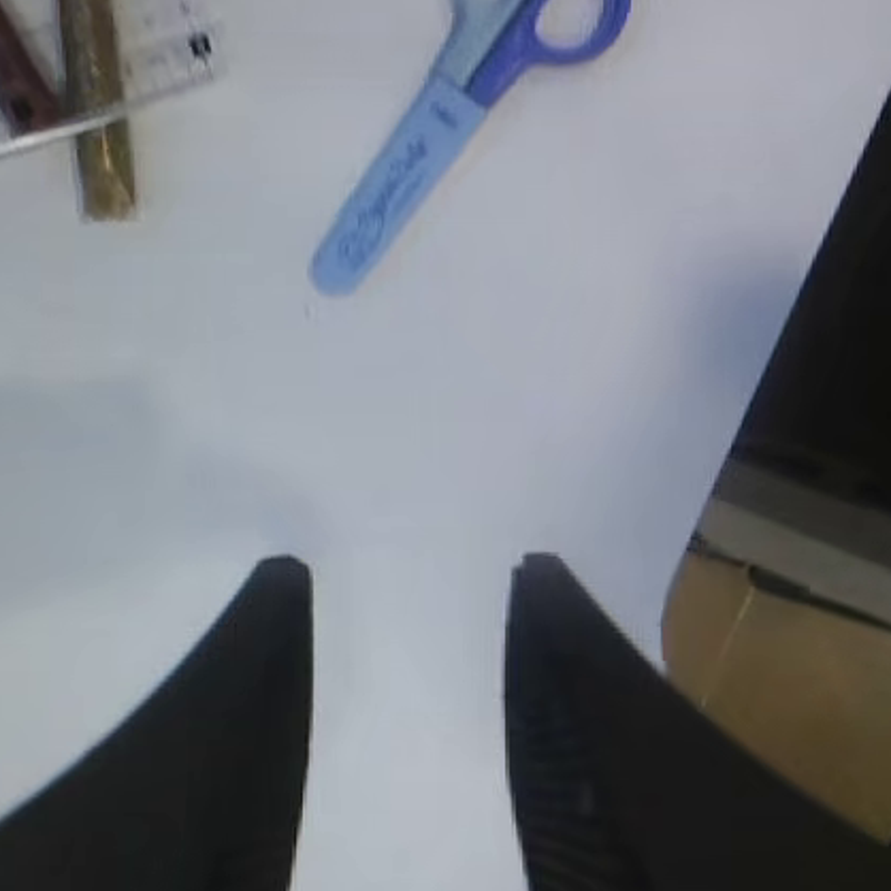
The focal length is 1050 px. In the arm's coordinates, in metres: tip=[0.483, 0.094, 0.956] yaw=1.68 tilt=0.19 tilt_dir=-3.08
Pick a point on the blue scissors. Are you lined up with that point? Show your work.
Blue scissors: at (497, 41)
Going straight down, the gripper lands at: (396, 359)
Offset right in the picture ≈ 0.027 m
Offset up in the picture ≈ 0.091 m
Picture right, in the arm's axes = (cos(yaw), sin(yaw)) = (cos(1.68), sin(1.68)) = (-0.109, 0.994)
Picture up, in the arm's axes = (-sin(yaw), cos(yaw)) = (-0.994, -0.109)
Move = offset right * picture right + offset up * picture up = 0.027 * (-0.109, 0.994) + 0.091 * (-0.994, -0.109) = (-0.093, 0.017) m
Target = tip + move = (0.483, 0.094) + (-0.093, 0.017) = (0.390, 0.111) m
Distance to move = sqrt((-0.093)^2 + 0.017^2) = 0.095 m
Lined up (within 0.02 m)? 0.095 >= 0.02, so no
